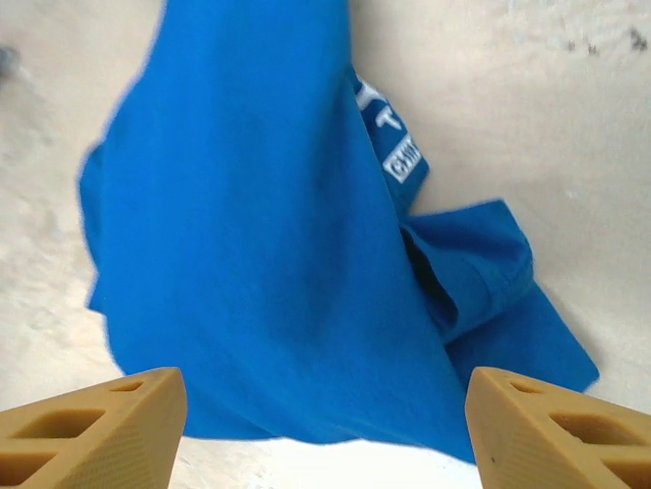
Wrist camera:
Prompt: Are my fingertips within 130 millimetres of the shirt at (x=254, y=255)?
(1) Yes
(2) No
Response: 1

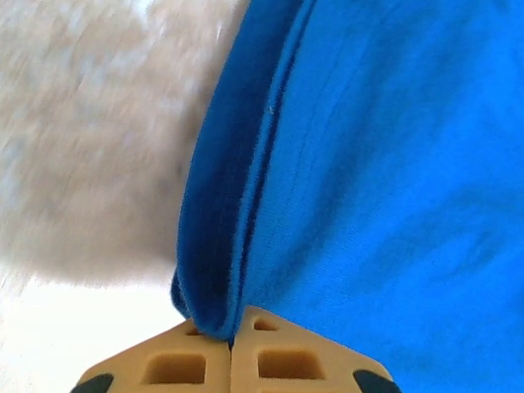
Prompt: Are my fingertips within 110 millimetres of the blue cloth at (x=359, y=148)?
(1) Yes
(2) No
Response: 1

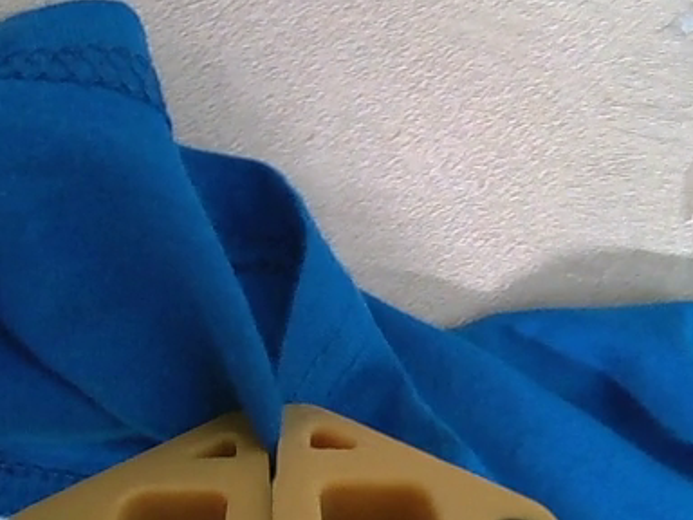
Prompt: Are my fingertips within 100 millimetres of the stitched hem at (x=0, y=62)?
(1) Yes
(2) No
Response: 1

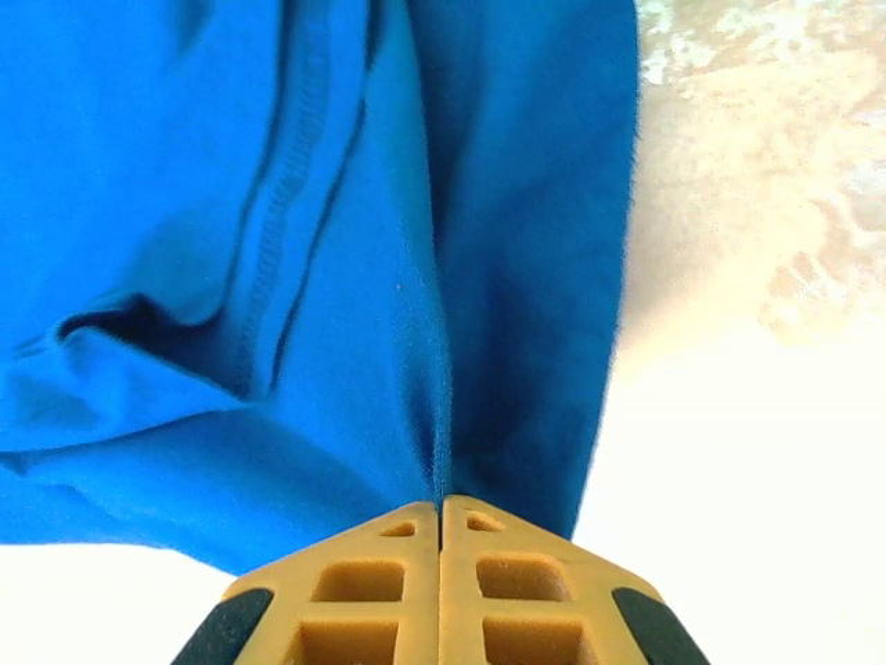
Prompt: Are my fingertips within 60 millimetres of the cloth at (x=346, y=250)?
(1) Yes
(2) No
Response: 2

